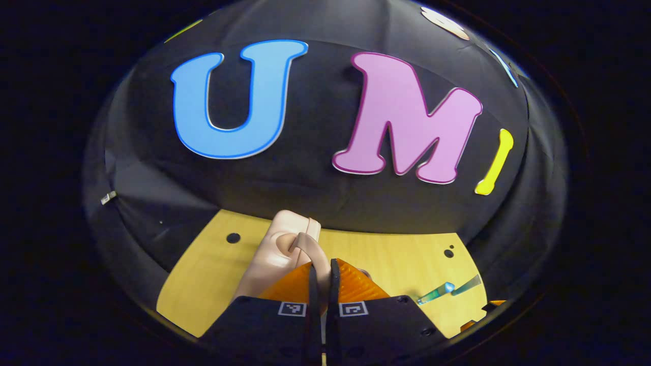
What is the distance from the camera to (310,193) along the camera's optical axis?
423 mm

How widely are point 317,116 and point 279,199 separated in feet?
0.895

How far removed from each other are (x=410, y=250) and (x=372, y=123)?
1.702 feet

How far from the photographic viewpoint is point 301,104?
27.5 centimetres

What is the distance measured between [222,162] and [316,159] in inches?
9.61

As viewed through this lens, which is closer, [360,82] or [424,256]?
[360,82]

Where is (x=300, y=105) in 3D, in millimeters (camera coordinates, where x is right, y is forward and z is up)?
(-48, 277, 175)

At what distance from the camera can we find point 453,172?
35.4cm

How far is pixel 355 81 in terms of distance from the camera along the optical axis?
24.3cm

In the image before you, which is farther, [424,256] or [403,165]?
[424,256]

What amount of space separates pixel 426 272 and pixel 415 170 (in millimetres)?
414

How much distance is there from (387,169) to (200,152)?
47.2 centimetres

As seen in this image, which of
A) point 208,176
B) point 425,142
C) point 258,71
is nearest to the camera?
point 258,71

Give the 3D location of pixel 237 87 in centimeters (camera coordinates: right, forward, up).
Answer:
(-18.0, 23.8, 22.7)

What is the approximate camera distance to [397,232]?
0.546 m

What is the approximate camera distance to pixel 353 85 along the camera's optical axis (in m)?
0.251

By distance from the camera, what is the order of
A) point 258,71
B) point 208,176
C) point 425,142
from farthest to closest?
point 208,176, point 425,142, point 258,71

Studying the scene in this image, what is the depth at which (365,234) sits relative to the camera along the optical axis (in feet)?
1.868

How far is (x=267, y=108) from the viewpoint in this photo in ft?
0.891

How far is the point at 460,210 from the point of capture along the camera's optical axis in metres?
0.445

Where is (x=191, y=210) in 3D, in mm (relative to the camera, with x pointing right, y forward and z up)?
(-560, 503, -116)

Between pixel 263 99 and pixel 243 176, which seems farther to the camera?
pixel 243 176

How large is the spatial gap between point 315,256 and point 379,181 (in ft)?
1.039
